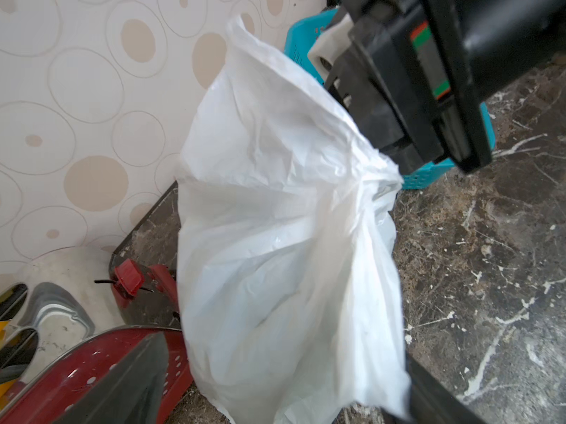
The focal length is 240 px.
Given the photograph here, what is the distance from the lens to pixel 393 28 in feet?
0.272

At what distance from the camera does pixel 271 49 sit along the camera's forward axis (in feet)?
0.312

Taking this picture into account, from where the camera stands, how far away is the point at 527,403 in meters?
0.253

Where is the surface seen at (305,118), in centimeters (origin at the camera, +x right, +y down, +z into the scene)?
(0.9, -3.6, 9.9)

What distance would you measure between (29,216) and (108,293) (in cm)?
27.4

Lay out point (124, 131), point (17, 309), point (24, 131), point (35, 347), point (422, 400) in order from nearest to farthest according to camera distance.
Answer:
point (422, 400), point (35, 347), point (17, 309), point (24, 131), point (124, 131)

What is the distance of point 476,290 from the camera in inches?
11.93

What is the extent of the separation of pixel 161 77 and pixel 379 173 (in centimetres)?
49.7

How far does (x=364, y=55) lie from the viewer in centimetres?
8.7

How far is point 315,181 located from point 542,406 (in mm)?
341

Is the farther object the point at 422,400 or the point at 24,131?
the point at 24,131

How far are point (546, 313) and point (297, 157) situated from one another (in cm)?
35.6

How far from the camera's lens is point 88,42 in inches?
13.46

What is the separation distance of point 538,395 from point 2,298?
549 mm

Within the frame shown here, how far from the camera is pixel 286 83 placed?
93mm

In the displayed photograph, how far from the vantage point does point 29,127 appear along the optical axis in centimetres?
32.7

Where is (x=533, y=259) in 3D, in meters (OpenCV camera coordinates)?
(0.298, 0.054, 0.304)

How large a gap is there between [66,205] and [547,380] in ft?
2.271

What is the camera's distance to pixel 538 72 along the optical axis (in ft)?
1.363

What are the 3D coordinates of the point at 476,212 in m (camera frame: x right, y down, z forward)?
(0.262, 0.000, 0.342)

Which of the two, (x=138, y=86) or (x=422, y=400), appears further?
(x=138, y=86)

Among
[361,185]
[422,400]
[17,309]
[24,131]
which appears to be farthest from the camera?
[24,131]

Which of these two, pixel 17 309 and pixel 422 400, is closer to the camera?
pixel 422 400
